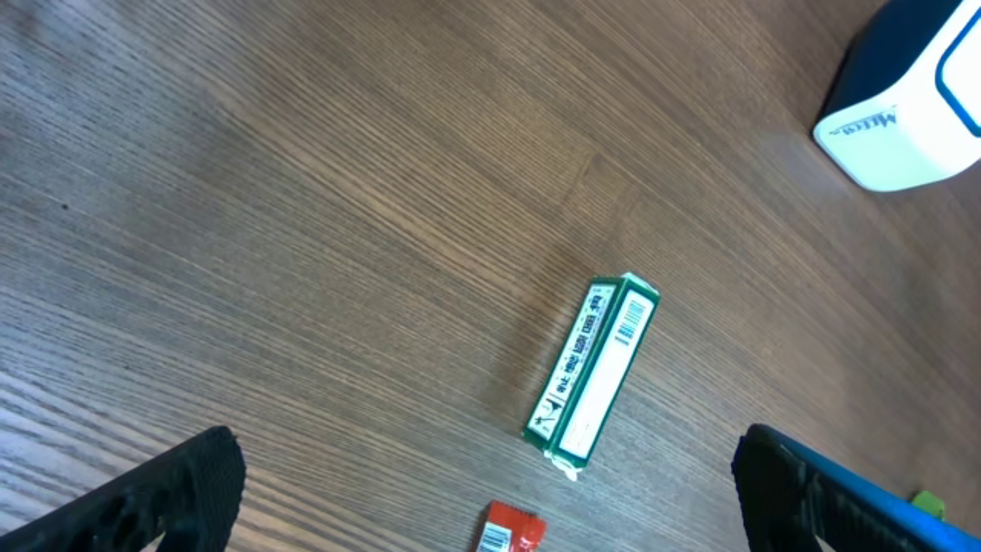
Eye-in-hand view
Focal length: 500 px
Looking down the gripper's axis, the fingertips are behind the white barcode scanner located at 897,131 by 247 mm.
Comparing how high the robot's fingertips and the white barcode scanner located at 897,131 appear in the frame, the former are lower.
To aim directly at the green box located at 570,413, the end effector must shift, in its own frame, down.
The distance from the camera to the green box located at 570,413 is 237 mm.
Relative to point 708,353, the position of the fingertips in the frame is lower.
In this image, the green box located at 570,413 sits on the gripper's right.
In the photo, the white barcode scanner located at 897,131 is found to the right of the gripper.
